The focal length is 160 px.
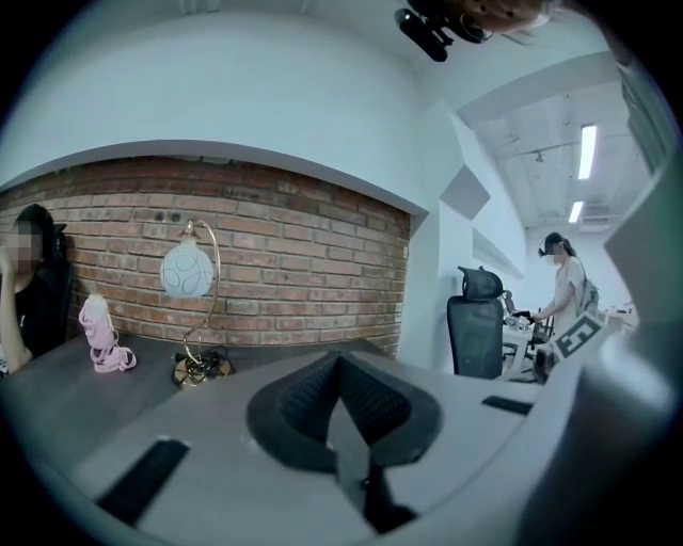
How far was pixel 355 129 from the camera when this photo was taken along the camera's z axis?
0.536 meters

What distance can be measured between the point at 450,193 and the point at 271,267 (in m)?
0.906

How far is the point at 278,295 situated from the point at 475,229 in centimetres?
133.4

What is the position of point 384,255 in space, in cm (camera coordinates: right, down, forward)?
(21.9, -8.8, 78.5)

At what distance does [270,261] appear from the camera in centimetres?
55.7

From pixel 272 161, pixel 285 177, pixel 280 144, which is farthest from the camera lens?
pixel 285 177

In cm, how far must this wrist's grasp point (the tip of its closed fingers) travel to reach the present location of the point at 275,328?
54.7

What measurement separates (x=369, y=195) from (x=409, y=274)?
0.464 m

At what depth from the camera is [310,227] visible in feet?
2.024

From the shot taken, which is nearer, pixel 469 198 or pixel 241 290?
pixel 241 290

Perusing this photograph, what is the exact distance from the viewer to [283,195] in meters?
0.564

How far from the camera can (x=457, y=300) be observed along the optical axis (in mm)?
601

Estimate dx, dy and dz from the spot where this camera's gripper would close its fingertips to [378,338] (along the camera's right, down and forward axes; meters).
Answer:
(0.185, 0.287, 0.676)

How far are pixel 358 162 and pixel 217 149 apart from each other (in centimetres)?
50.0

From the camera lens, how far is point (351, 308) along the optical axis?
0.709m

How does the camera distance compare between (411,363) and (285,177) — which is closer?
(285,177)

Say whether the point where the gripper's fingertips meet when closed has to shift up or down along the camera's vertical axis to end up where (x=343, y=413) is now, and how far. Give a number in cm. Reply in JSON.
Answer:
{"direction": "down", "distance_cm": 25.5}

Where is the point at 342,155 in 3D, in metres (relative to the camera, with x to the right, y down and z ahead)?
(0.004, -0.432, 0.513)

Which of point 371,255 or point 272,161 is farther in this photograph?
point 371,255

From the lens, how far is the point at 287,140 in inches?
16.76

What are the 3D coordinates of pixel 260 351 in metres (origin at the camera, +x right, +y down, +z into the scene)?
(-0.282, 0.279, 0.503)

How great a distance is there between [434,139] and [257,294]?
3.837 ft

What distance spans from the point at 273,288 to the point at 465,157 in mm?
1041

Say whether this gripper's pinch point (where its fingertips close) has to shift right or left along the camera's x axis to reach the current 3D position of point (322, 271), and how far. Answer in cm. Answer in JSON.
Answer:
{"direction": "left", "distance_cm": 8.1}

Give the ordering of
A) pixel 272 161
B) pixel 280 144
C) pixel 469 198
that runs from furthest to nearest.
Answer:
pixel 469 198, pixel 272 161, pixel 280 144

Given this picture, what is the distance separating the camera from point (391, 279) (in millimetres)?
809

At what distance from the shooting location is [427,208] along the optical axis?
2.405ft
